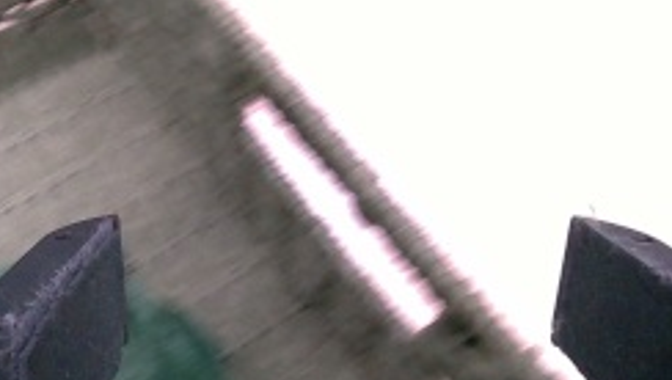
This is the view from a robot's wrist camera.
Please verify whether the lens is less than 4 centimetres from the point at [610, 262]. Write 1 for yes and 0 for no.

0

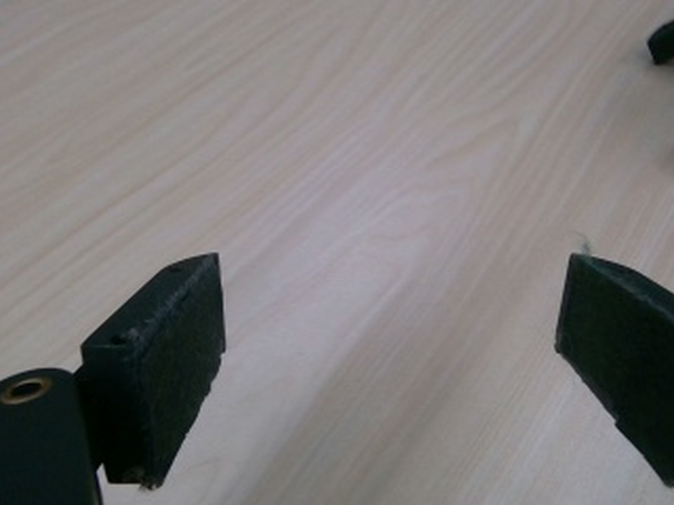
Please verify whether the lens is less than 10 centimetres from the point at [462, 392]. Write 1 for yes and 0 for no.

0

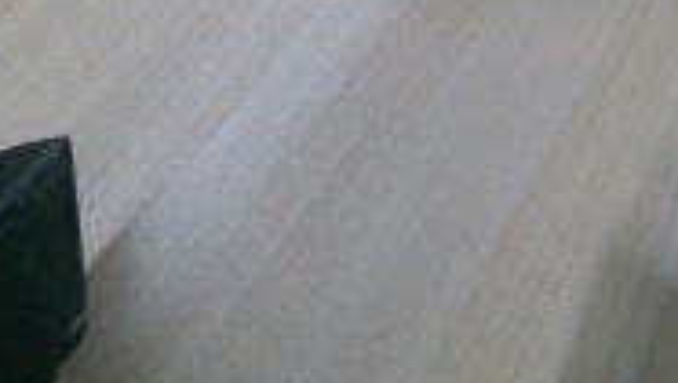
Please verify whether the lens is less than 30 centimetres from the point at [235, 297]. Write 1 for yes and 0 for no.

1

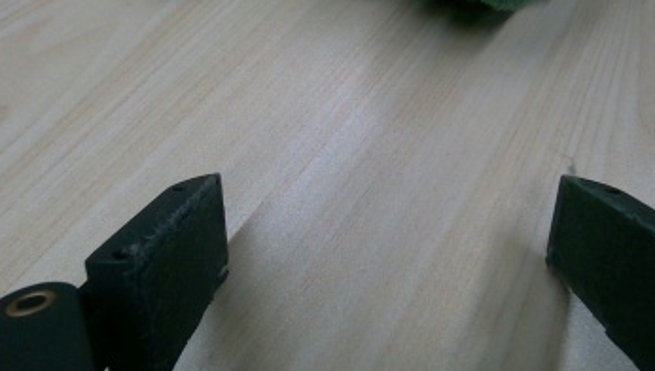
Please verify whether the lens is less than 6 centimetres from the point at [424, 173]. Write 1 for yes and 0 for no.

0

